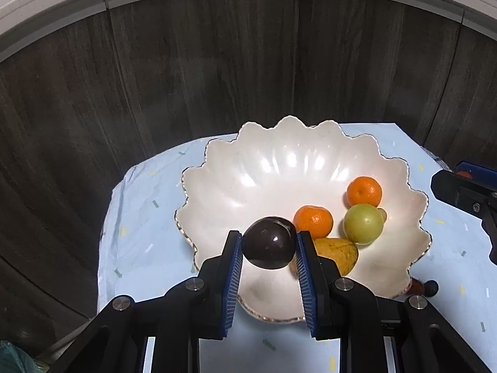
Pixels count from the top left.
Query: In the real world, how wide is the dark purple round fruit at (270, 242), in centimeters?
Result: Around 2.5 centimeters
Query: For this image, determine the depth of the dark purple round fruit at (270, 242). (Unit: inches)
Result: Around 4.3 inches
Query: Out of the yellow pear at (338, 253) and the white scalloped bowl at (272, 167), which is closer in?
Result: The yellow pear
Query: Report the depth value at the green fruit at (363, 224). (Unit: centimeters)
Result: Around 25.1 centimeters
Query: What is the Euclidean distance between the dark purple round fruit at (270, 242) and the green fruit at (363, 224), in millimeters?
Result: Around 177 millimeters
